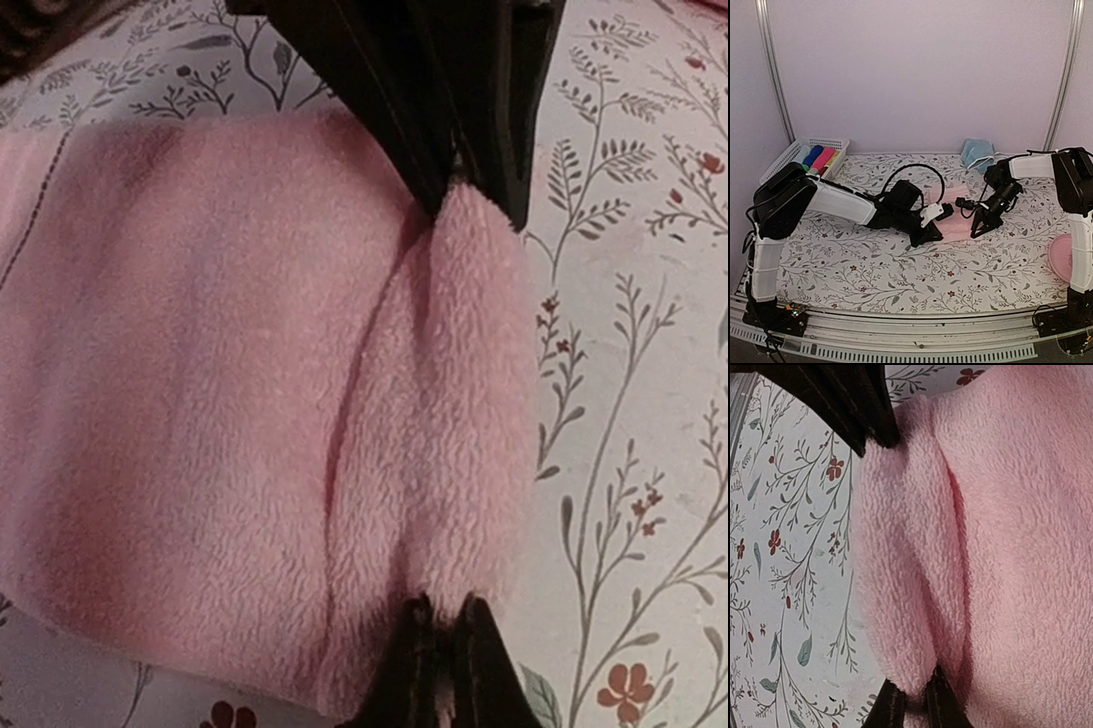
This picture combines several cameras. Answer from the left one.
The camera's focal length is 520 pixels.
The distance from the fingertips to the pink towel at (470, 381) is 4.8 centimetres.
